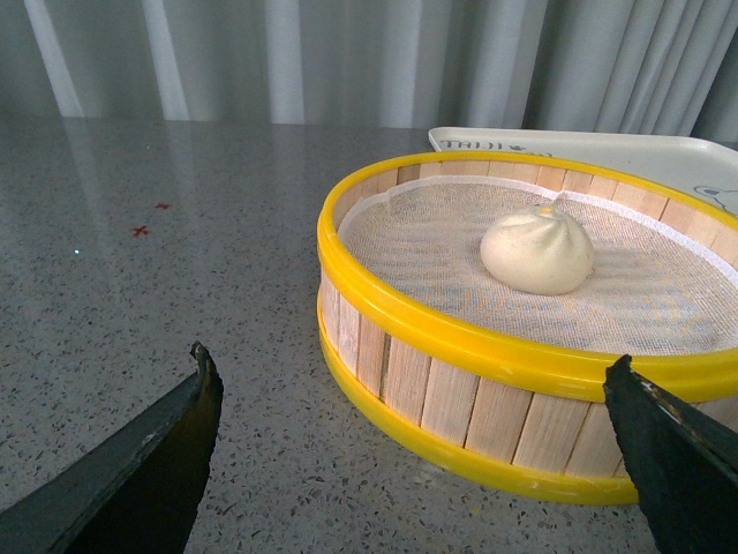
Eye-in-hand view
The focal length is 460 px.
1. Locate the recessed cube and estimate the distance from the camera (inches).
I can't see the recessed cube here.
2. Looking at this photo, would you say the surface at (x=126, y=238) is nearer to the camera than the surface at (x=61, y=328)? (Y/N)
N
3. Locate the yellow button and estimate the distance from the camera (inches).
I can't find the yellow button in this picture.
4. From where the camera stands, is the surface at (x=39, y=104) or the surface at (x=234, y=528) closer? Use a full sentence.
Between the surface at (x=39, y=104) and the surface at (x=234, y=528), the one more in the foreground is the surface at (x=234, y=528).
